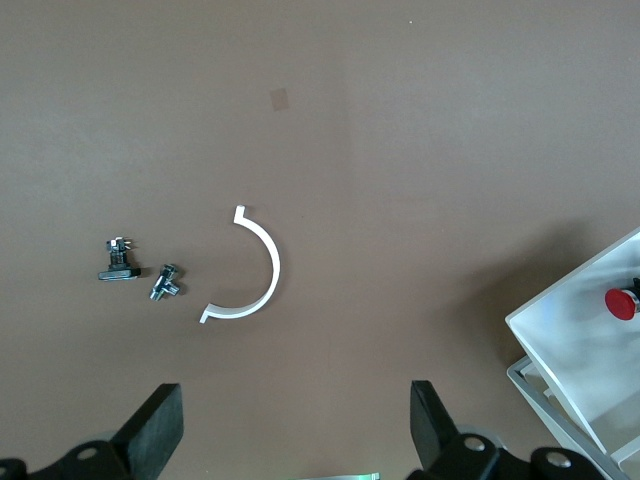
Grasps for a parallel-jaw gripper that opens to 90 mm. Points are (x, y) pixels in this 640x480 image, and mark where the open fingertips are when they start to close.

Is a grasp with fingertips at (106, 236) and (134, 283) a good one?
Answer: Yes

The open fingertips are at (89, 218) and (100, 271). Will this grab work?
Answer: No

